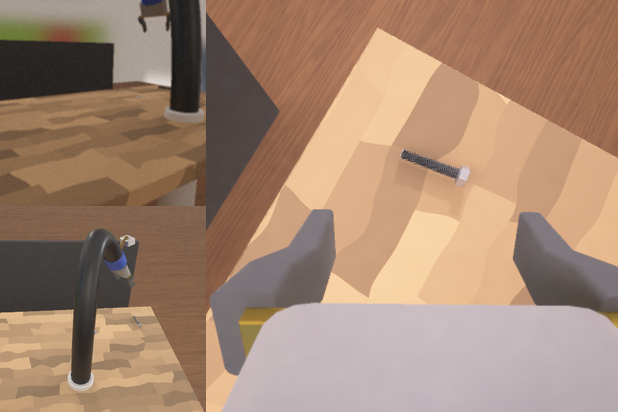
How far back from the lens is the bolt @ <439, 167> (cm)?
36.5
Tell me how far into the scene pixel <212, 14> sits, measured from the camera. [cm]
114.2
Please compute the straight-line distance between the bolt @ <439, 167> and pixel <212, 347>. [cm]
26.7
